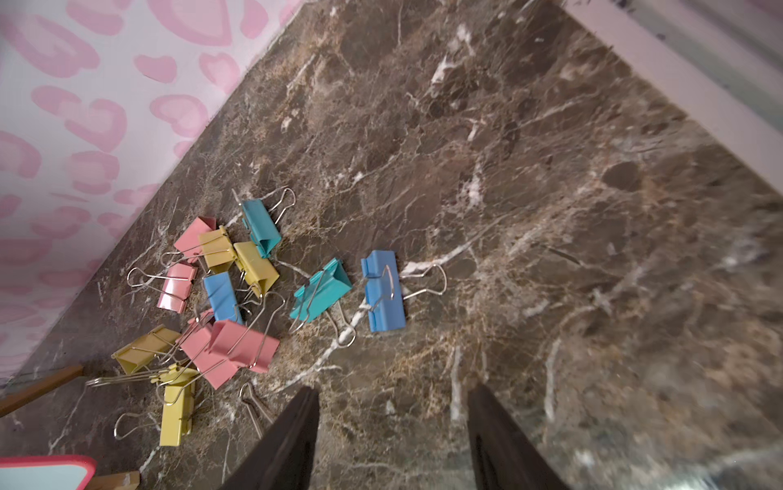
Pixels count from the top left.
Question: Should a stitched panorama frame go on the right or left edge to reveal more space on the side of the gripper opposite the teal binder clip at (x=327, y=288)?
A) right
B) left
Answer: A) right

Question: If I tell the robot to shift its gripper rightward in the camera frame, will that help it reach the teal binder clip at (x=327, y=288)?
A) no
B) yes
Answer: A) no

